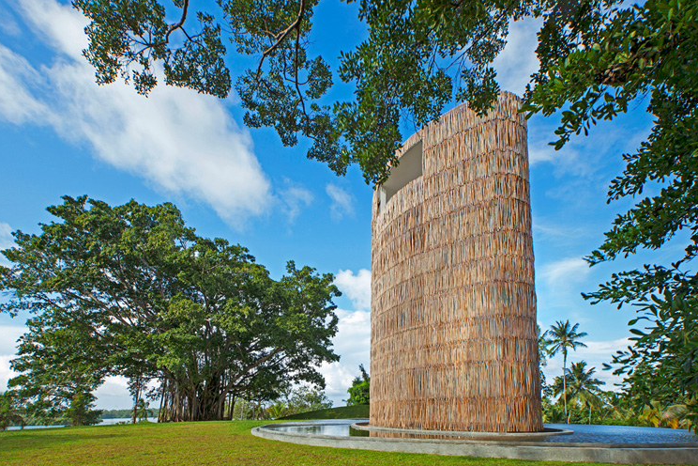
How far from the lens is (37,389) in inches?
685

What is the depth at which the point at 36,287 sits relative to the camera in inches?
702

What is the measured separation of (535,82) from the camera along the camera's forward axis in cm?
356

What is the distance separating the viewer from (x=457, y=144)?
36.0 feet

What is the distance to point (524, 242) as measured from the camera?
10027mm

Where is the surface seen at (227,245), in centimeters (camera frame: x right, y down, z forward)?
(-618, 65, 2193)

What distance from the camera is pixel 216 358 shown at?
67.5 ft

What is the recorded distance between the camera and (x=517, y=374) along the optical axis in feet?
30.0

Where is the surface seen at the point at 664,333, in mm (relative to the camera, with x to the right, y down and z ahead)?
(1323, 423, 1847)

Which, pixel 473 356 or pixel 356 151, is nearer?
pixel 356 151

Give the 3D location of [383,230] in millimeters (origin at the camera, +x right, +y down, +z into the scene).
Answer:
(1048, -69, 13355)

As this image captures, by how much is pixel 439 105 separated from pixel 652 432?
10389mm

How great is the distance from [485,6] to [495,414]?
8.05 metres

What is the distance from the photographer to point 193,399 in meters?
20.6

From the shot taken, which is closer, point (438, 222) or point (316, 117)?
point (316, 117)

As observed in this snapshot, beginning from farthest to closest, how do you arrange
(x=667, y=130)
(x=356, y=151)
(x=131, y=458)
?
(x=131, y=458) → (x=356, y=151) → (x=667, y=130)

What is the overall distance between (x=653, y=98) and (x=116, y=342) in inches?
789

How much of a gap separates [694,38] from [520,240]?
8.62 meters

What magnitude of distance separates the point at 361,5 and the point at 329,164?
309 centimetres

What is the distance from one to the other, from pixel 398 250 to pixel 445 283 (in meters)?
2.09

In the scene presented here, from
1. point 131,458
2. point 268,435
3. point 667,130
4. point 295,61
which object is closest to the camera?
point 667,130

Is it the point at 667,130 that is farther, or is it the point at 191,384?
the point at 191,384

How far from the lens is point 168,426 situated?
13885 mm
